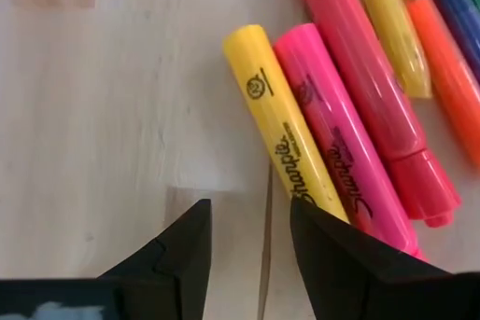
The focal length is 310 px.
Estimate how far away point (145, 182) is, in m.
0.135
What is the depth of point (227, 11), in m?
0.135
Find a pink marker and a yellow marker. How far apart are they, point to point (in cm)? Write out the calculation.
Pink marker: at (333, 150), depth ~ 11.3 cm
Yellow marker: at (284, 142), depth ~ 11.3 cm
Difference in the image plane ~ 1.9 cm
Depth difference = 11.3 - 11.3 = 0.0 cm
Straight-line distance = sqrt(difference in the image plane**2 + depth difference**2) = sqrt(1.9**2 + 0.0**2) = 1.9 cm
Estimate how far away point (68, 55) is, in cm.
14.2
